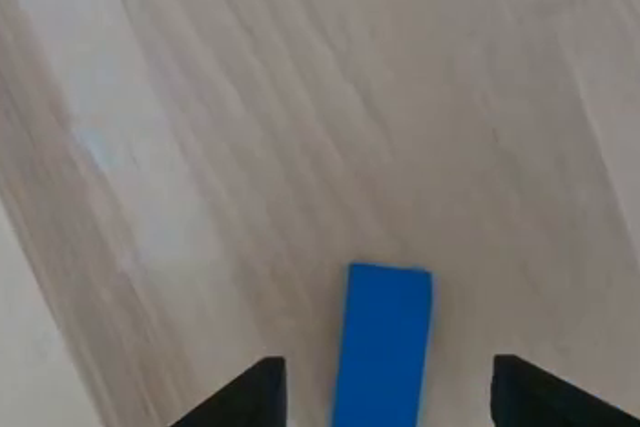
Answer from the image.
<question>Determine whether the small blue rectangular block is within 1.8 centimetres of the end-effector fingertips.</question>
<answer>No</answer>
